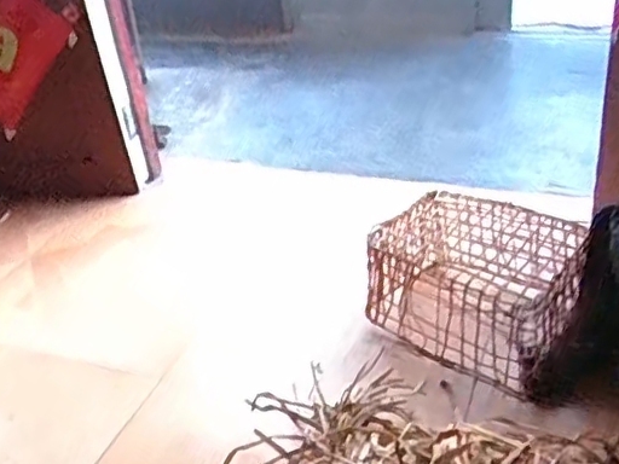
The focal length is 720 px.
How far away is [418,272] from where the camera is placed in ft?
4.338

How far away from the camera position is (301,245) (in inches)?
70.53

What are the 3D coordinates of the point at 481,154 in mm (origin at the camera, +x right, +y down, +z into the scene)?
(498, -225, 2057)

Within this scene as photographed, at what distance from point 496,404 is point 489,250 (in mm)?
296

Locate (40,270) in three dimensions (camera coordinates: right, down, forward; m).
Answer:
(-0.688, 0.097, 1.858)

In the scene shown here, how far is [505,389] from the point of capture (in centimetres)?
128.4

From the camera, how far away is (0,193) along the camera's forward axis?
2.138m

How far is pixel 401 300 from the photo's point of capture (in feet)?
4.498

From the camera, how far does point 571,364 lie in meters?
1.315

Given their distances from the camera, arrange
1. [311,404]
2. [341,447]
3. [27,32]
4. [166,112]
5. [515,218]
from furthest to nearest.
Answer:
[166,112]
[27,32]
[515,218]
[311,404]
[341,447]

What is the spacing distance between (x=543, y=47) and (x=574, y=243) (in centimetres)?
138.6

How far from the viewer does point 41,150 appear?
2087mm

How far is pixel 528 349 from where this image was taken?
1.225 meters

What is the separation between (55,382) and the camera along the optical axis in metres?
1.468

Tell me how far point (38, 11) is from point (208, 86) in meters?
0.896

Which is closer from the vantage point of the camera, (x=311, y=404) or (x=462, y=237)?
(x=311, y=404)

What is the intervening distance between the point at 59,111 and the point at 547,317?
4.749ft

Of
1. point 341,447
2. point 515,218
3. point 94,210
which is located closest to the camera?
point 341,447

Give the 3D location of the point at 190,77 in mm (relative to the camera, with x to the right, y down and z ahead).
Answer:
(-461, -598, 2796)

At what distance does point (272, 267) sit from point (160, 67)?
4.287 ft

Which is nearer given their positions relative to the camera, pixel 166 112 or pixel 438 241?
pixel 438 241

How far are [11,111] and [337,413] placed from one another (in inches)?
55.13
